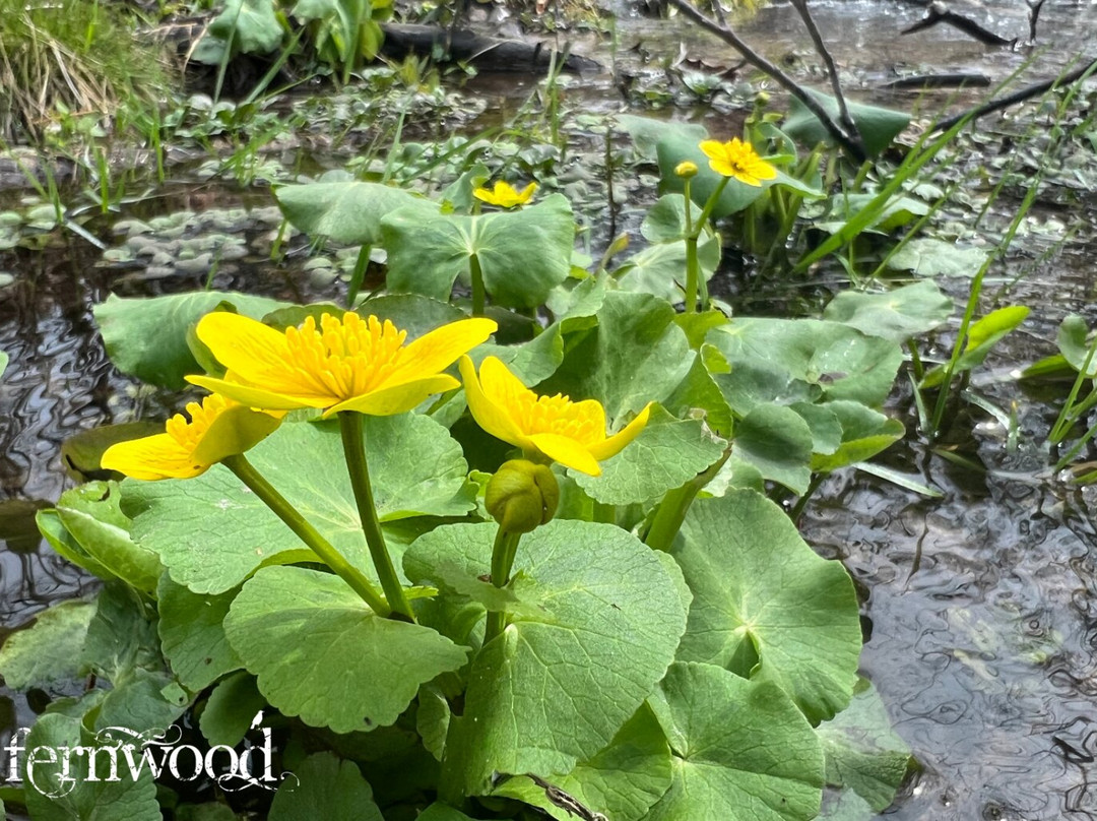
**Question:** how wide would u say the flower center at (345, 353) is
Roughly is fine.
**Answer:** 14 mm

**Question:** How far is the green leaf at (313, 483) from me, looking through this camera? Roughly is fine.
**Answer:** 237 mm

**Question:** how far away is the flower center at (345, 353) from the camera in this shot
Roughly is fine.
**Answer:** 176 mm

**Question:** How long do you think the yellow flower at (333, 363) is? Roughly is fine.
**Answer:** 39 mm

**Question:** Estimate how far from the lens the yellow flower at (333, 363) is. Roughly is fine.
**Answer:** 170 mm

